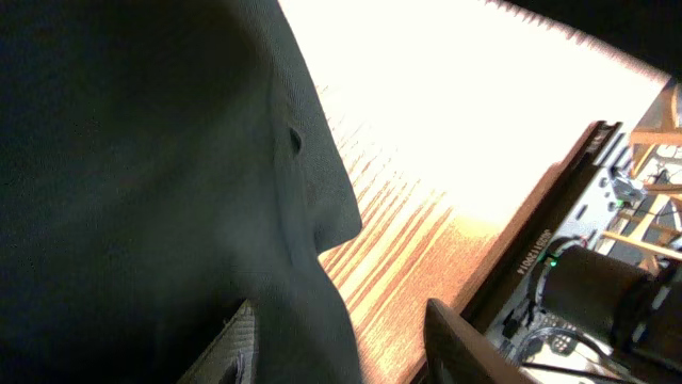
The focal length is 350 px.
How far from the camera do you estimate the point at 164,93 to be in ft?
0.369

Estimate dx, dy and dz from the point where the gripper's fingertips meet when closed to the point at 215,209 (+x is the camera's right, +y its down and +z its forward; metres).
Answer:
(-0.047, -0.027, 0.035)

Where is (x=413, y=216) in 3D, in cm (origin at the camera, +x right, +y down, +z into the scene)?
(4.7, 1.5, 22.9)

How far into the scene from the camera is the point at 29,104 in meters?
0.095

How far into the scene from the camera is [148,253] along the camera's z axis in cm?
11.9

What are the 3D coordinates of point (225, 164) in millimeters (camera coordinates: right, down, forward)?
(-44, -11, 130)

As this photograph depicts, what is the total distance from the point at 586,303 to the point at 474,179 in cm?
12.2

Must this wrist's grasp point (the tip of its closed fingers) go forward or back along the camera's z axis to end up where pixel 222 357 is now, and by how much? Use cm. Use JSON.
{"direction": "back", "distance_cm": 2.3}

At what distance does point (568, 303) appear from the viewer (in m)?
0.259

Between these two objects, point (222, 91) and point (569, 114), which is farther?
point (569, 114)

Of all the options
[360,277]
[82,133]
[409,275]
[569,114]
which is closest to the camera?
[82,133]

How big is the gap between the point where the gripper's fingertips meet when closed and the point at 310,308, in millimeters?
88

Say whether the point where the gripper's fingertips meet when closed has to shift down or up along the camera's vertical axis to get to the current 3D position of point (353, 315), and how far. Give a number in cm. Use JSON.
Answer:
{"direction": "down", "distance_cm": 4.6}

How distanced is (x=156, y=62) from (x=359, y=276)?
0.531 ft

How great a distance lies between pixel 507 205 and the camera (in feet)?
0.907

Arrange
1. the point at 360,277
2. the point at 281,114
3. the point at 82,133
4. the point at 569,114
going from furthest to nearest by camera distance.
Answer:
the point at 569,114 > the point at 360,277 > the point at 281,114 > the point at 82,133

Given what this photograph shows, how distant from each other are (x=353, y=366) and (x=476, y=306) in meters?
0.121

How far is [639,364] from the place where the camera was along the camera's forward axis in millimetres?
219

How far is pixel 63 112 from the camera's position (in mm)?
99

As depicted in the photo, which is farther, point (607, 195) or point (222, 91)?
point (607, 195)

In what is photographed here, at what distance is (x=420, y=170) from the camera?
221 millimetres

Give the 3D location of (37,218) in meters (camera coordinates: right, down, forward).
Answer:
(-0.089, 0.007, 0.101)

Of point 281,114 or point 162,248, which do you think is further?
point 281,114

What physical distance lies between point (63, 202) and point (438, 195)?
199 mm

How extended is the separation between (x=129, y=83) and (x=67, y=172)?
0.032m

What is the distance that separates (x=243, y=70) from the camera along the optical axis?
12.7 cm

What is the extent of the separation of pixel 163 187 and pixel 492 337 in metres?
0.262
